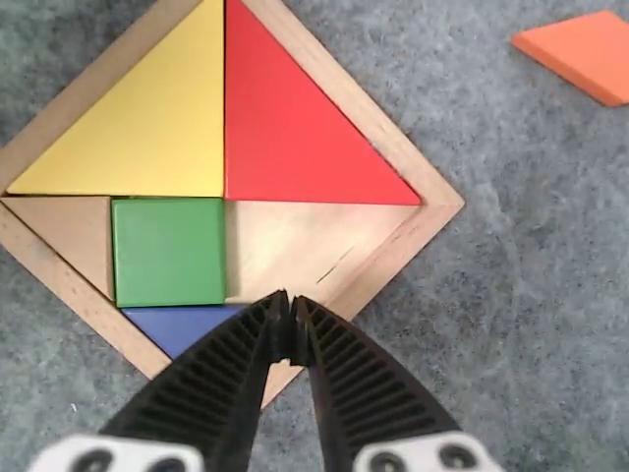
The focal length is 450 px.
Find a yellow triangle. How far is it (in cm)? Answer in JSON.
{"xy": [148, 129], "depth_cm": 15.0}
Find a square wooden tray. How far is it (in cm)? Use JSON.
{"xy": [432, 210], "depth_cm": 16.5}
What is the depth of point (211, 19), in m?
0.150
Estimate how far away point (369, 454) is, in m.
0.074
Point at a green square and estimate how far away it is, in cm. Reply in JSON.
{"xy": [168, 251], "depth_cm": 15.4}
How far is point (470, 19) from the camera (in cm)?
16.9
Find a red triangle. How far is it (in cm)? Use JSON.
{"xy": [290, 129], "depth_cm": 15.4}
